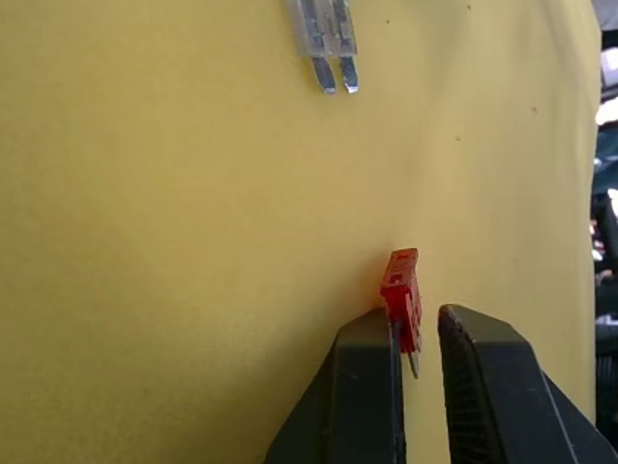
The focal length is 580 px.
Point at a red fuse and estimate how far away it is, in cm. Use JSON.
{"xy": [401, 290], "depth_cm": 10.0}
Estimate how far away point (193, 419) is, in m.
0.070
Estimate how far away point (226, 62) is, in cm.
8.7
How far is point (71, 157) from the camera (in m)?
0.063
